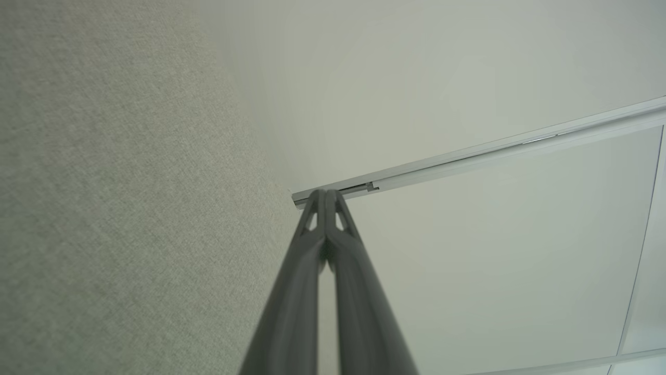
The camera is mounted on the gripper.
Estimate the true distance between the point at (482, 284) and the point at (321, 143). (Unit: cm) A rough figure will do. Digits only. 64
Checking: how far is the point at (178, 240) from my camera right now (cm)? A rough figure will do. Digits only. 19
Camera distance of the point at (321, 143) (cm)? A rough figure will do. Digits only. 69
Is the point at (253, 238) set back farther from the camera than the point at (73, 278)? yep
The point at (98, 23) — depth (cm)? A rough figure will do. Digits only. 18
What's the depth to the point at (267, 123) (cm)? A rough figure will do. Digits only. 66
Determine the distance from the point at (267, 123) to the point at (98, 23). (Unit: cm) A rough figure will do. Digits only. 49
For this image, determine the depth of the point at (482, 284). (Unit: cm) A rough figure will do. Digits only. 76
